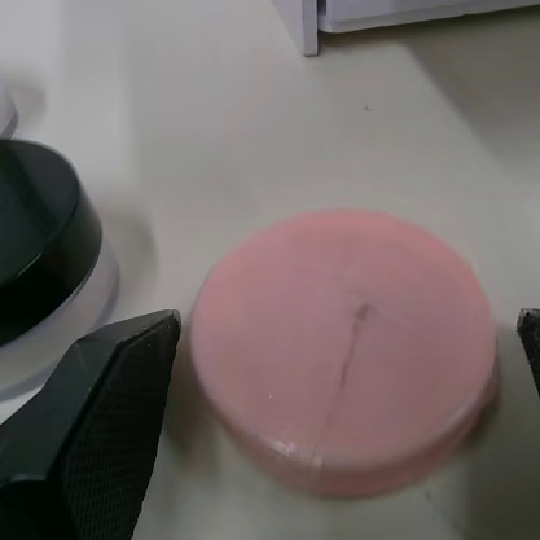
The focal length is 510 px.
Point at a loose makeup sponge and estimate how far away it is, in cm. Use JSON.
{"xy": [345, 346], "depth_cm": 8.8}
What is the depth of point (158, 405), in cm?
8.6
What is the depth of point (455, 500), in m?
0.08
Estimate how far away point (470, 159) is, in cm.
14.0
